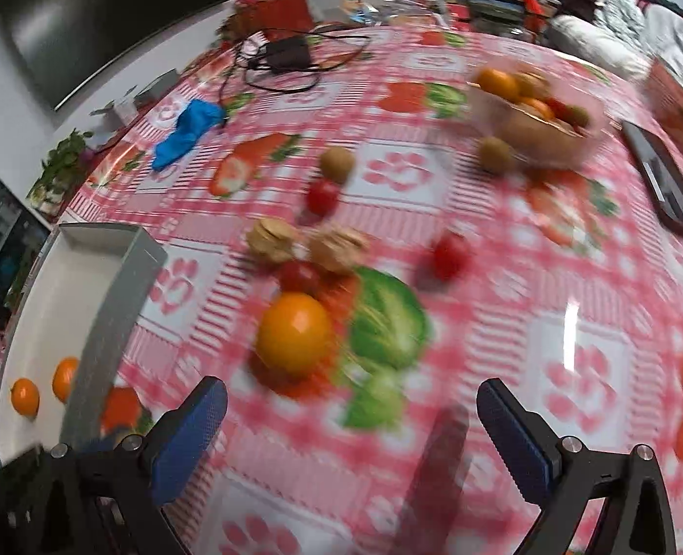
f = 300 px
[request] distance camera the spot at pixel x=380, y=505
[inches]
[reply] 3.9 in
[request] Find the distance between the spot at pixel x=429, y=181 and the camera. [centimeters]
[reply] 18.7 cm
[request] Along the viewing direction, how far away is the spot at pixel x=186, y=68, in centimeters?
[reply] 165.5 cm
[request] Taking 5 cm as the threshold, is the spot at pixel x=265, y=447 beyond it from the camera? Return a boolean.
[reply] True
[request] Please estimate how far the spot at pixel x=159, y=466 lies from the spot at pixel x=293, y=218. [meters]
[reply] 0.163 m
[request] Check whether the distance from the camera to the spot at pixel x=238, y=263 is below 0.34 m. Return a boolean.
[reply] True
